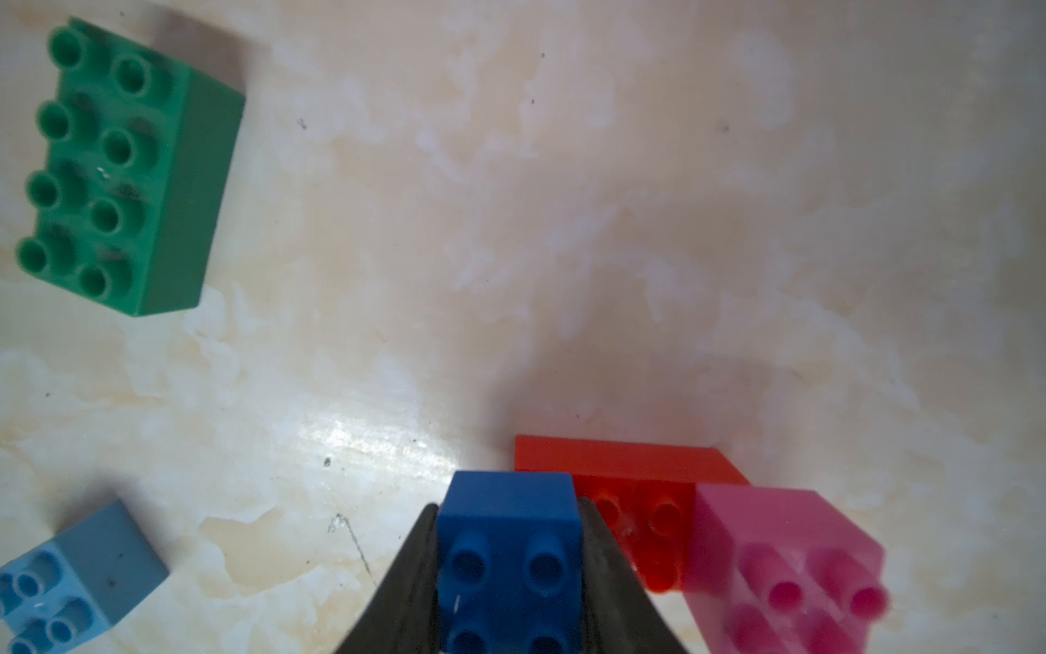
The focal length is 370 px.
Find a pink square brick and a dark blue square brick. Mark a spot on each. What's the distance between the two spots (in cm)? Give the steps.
Pink square brick: at (782, 589), depth: about 7.2 cm
Dark blue square brick: at (510, 521), depth: about 7.3 cm
Gap across the image: about 5.5 cm
Depth gap = 7.3 - 7.2 = 0.1 cm
Total distance = sqrt(gap across the image^2 + depth gap^2) = sqrt(5.5^2 + 0.1^2) = 5.5 cm
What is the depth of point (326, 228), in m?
0.103
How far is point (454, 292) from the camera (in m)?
0.105
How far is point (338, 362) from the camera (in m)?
0.109
